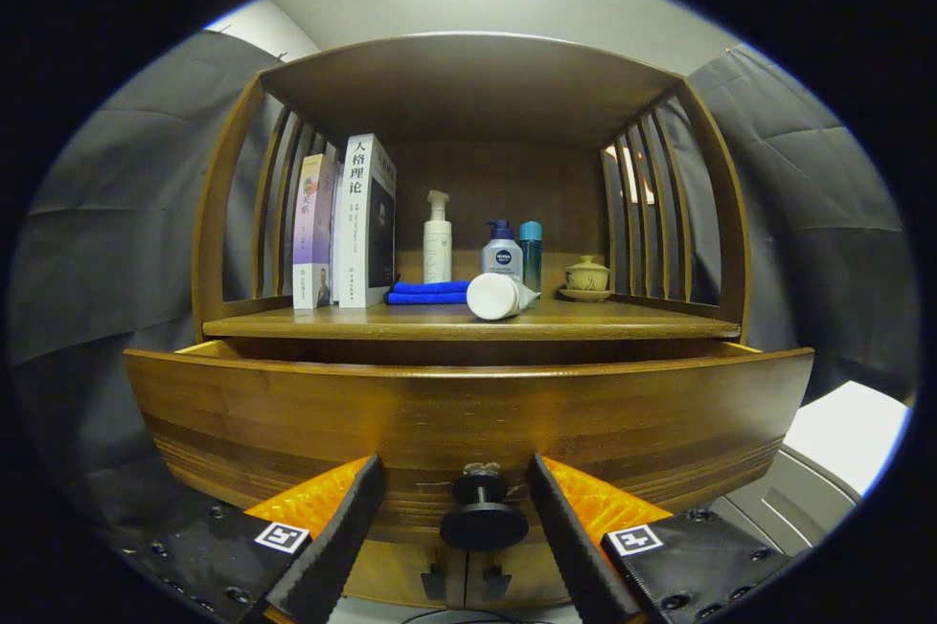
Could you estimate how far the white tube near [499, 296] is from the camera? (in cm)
about 22.3cm
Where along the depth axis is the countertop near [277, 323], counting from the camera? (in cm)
about 23.3cm
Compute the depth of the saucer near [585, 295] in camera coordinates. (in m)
about 0.461m
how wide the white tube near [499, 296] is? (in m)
about 0.043m
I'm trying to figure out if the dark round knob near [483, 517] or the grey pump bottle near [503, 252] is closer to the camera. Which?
the dark round knob
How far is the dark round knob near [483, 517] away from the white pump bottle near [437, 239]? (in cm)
about 41.8cm
